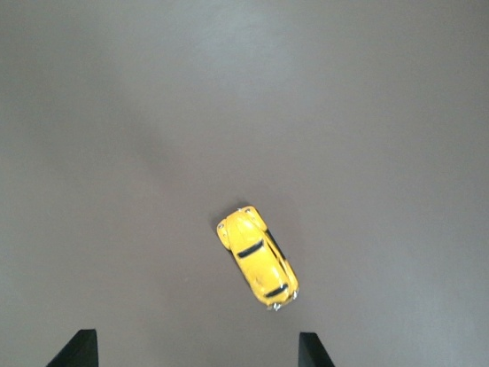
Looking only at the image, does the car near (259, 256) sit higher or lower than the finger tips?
higher
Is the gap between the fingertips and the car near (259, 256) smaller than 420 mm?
yes
